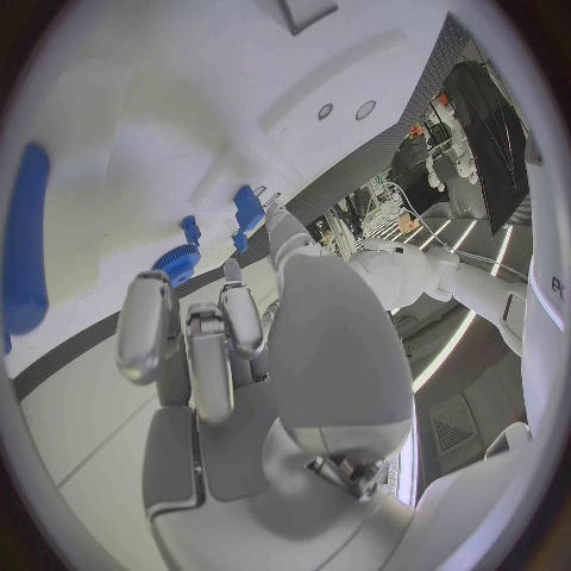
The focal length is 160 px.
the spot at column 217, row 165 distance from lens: 9.2 cm
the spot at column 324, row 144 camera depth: 13.3 cm
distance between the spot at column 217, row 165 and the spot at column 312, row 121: 7.3 cm
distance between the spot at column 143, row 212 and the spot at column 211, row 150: 5.5 cm
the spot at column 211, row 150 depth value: 7.9 cm
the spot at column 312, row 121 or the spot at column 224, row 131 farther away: The spot at column 312, row 121
